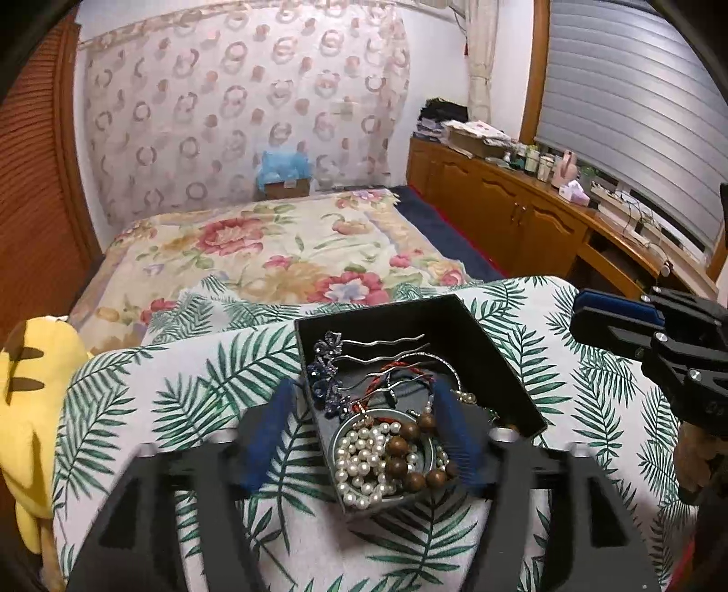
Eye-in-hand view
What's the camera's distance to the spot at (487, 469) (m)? 0.064m
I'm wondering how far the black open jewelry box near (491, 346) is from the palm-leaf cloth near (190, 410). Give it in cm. 22.9cm
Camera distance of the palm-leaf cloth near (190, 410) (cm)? 17.8cm
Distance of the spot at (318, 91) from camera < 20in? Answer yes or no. no
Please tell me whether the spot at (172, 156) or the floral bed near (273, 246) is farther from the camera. the spot at (172, 156)
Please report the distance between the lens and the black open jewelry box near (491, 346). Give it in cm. 18.0cm
